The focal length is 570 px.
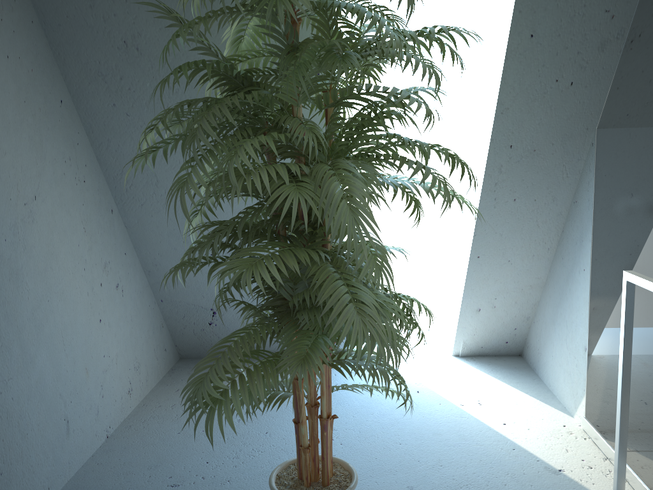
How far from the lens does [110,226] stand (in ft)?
8.97

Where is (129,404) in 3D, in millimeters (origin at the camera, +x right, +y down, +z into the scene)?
(-1017, 826, 2925)

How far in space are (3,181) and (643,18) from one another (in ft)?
7.54

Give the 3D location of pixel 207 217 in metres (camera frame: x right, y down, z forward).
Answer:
(-0.39, -0.09, 1.86)

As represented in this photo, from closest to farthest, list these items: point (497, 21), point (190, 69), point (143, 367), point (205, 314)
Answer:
point (190, 69) < point (497, 21) < point (143, 367) < point (205, 314)

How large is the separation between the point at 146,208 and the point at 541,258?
6.74 ft

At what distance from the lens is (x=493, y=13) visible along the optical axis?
2.38m

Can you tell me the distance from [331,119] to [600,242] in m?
1.47

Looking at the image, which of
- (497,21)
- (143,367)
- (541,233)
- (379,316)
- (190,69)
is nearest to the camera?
(379,316)

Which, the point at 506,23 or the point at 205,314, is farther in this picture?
the point at 205,314

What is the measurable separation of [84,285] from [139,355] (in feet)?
2.42

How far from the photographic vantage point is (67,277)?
2.32 meters

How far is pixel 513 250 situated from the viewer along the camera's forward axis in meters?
2.95

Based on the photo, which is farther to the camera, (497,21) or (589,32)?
(497,21)

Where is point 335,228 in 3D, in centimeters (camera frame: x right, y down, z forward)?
(2, -3, 121)

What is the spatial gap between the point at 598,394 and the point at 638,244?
0.75 meters

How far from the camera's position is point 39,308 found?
212 cm

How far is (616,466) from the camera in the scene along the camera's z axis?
6.55 feet

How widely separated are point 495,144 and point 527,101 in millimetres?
232

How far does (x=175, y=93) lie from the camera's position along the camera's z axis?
236 centimetres

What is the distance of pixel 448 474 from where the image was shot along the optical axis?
227cm

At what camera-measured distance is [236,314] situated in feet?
11.2
